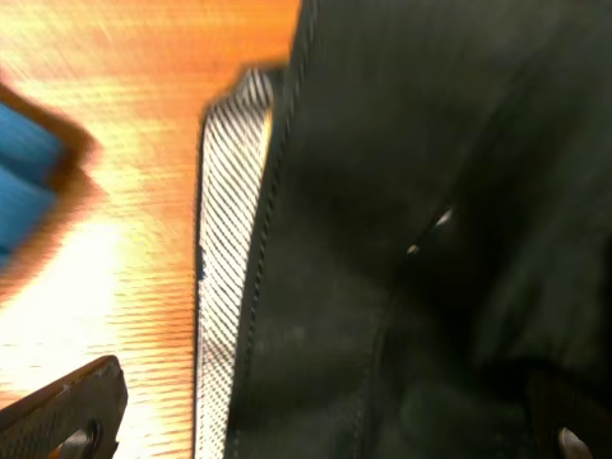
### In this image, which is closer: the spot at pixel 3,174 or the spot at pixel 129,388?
The spot at pixel 3,174.

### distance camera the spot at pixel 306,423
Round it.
5 inches.

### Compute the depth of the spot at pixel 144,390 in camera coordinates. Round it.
5 inches.

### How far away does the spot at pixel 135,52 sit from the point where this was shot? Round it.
5 inches.

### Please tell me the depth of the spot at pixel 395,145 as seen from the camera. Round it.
5 inches.

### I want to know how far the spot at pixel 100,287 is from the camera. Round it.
5 inches.

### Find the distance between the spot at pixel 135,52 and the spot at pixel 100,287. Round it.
3 inches.

